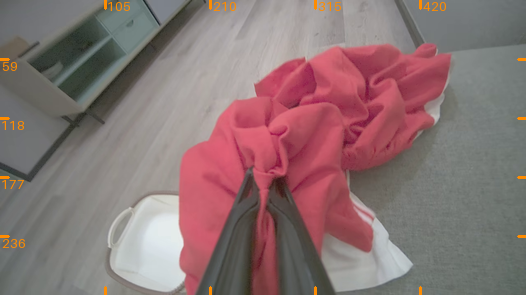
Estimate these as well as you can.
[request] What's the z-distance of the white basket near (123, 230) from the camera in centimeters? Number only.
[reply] 59
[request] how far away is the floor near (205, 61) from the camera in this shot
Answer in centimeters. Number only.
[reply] 136
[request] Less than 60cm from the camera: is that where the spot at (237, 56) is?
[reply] Nope.
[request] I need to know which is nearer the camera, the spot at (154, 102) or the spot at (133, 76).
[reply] spot at (154, 102)
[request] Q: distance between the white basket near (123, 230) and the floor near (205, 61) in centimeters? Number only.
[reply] 116
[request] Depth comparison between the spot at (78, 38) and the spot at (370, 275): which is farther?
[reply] spot at (78, 38)
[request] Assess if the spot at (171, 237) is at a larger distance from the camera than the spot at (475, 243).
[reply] Yep.
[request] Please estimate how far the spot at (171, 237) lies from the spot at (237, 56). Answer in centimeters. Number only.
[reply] 111
